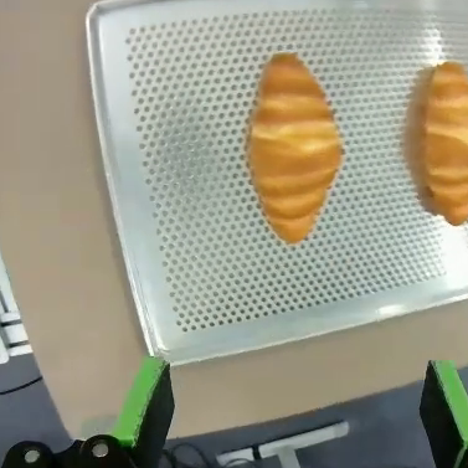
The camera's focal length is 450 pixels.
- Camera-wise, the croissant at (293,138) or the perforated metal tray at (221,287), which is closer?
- the croissant
